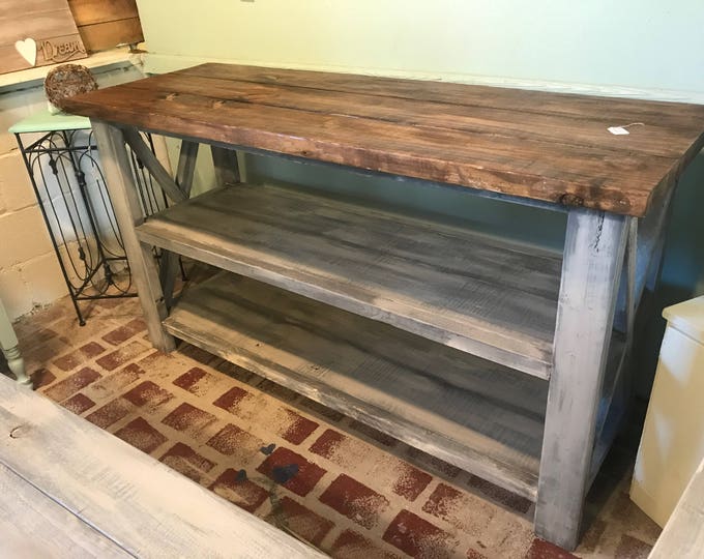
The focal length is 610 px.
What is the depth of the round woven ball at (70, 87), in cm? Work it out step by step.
Opposite edges: (45, 95), (90, 70)
Real size: about 18.5 cm
Apparent size = sqrt((90 - 45)^2 + (95 - 70)^2) = 51 px
Depth = focal length * real size / apparent size = 610 * 18.5 / 51 = 221.3 cm
